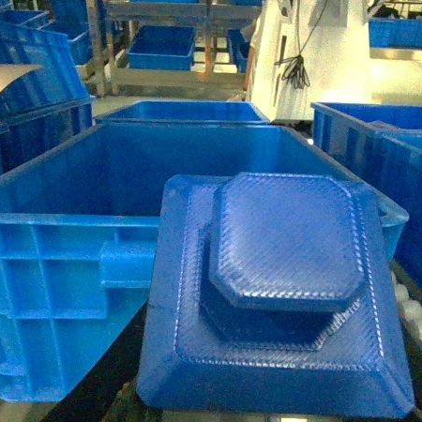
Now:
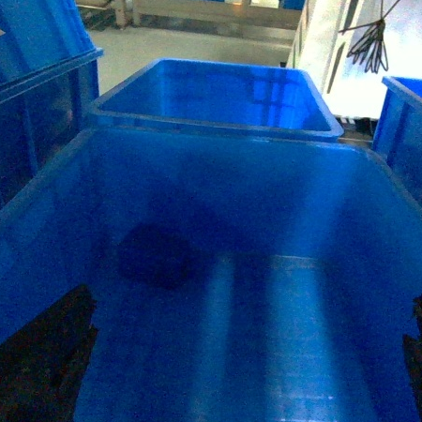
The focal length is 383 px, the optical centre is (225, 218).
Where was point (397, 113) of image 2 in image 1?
[322, 123]
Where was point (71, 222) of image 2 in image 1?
[92, 174]
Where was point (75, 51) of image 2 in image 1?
[76, 95]
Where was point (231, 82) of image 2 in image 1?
[197, 115]
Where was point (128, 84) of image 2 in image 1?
[119, 110]
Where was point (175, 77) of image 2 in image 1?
[153, 113]
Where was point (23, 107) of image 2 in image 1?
[44, 127]
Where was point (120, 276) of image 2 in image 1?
hidden
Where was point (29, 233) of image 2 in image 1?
[74, 162]
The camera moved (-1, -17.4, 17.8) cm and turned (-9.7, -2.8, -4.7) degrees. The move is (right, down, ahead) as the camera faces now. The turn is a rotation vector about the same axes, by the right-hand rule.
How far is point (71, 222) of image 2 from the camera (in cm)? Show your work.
Match in image 1: (92, 174)
Lens distortion: small
Without the rotation = (92, 174) rotated by (9.7, 2.8, 4.7) degrees = (115, 97)
Shift in y = 97 − 222 = -125 px
Pixels from centre = 97 − 218 = -121 px
Depth = (focal length × move down − pixels from centre × move ahead) / shift = (383 × (-17.4) − (-121) × 17.8) / (-125) = (-6664.2 − (-2153.8)) / (-125) = -4510.4 / (-125) = 36.1 cm
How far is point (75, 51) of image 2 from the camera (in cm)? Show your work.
Match in image 1: (76, 95)
Lens distortion: small
Without the rotation = (76, 95) rotated by (9.7, 2.8, 4.7) degrees = (101, 9)
Shift in y = 9 − 51 = -42 px
Pixels from centre = 9 − 218 = -209 px
Depth = (focal length × move down − pixels from centre × move ahead) / shift = (383 × (-17.4) − (-209) × 17.8) / (-42) = (-6664.2 − (-3720.2)) / (-42) = -2944 / (-42) = 70.1 cm
